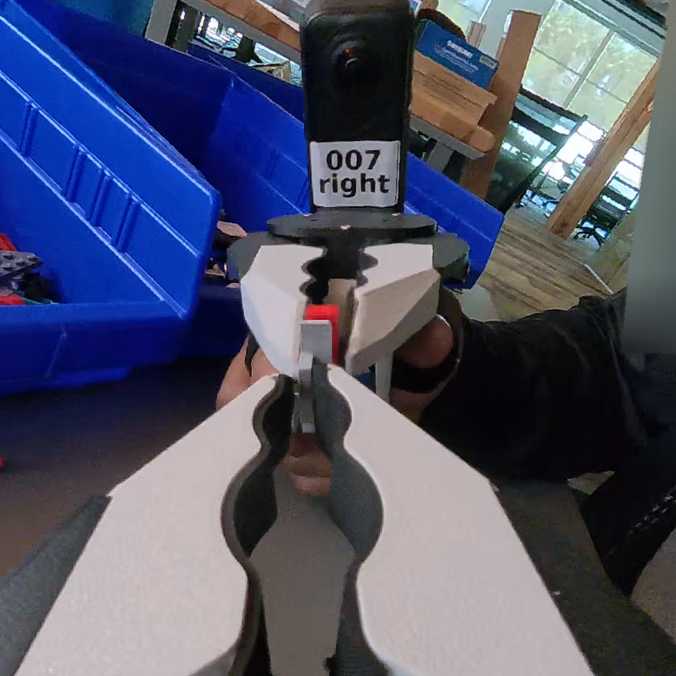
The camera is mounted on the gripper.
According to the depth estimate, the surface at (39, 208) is 331mm from the camera.
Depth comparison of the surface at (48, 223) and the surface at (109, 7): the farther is the surface at (109, 7).
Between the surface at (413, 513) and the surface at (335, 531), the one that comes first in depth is the surface at (413, 513).
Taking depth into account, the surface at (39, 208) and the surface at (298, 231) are 159mm apart.
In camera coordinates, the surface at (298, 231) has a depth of 262mm.
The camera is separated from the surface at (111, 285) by 300mm.
